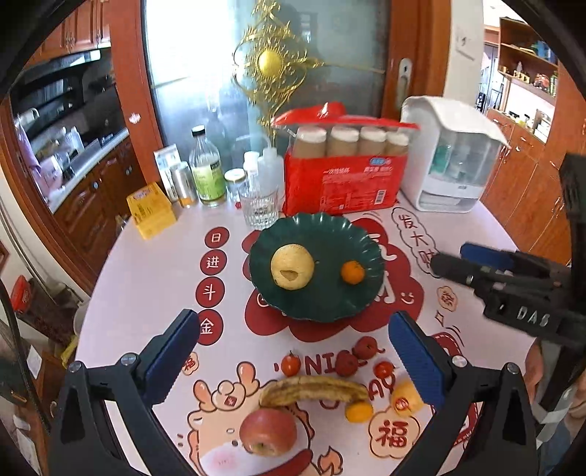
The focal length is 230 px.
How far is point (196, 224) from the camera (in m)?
0.49
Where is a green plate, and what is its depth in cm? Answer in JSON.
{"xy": [330, 238], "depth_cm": 44.0}
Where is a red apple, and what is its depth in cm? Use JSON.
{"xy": [269, 430], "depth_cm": 18.5}
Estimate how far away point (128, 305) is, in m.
0.34
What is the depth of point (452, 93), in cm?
40.7
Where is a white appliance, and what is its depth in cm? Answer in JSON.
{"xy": [456, 146], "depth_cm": 39.0}
